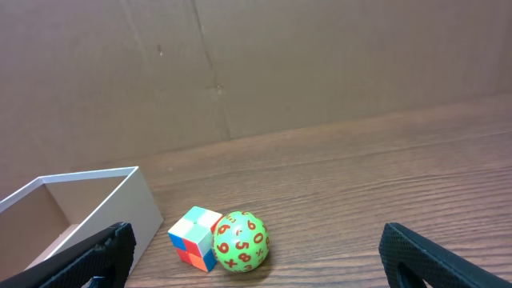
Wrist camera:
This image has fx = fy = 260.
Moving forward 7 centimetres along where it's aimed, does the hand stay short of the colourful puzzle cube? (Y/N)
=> Y
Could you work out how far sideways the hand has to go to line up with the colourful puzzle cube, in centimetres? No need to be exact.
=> Left by 8 centimetres
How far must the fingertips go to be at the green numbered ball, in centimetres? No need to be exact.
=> 19 centimetres
